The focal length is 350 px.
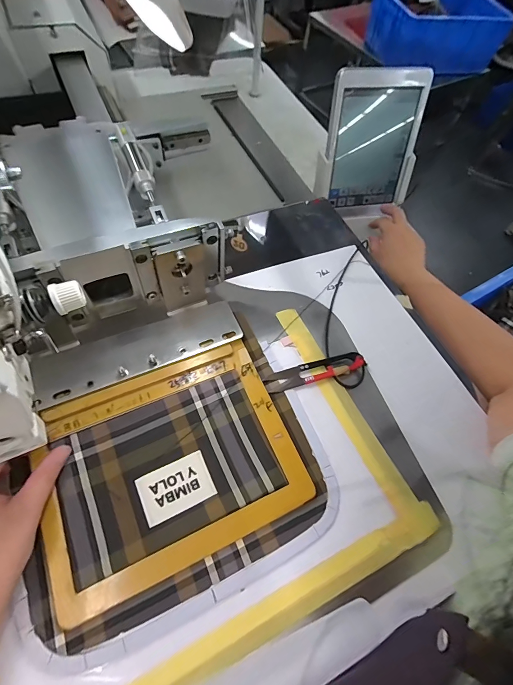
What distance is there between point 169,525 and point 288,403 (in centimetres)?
15.0

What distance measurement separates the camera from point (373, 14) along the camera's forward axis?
151.3cm

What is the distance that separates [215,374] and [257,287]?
0.125 meters

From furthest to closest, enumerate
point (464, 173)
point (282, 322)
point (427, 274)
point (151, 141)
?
point (464, 173) → point (427, 274) → point (151, 141) → point (282, 322)

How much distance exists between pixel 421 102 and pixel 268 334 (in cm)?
42.5

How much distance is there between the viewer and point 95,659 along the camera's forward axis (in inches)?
9.46

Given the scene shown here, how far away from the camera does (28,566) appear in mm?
262

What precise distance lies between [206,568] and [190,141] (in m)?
0.491

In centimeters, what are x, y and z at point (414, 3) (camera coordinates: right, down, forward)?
(63.5, -136.5, 139.4)

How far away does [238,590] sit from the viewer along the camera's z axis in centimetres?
26.9

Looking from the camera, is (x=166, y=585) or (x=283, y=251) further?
(x=283, y=251)

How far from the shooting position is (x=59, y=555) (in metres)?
0.267

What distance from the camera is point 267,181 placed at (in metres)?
0.521

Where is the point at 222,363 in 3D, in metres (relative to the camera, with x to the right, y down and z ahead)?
(-0.035, 0.022, 0.356)

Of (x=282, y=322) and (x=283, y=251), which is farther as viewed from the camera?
(x=283, y=251)

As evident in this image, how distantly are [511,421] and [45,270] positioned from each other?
0.447 metres

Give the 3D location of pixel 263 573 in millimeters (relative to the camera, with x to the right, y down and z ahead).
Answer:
(6, 184, 275)

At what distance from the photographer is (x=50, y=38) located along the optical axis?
1.601 feet

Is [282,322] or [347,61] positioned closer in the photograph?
[282,322]

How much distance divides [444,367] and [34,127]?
0.502 metres

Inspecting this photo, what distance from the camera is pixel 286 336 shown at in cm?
38.4

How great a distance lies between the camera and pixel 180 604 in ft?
0.862

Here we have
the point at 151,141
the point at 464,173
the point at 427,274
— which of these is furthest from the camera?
the point at 464,173
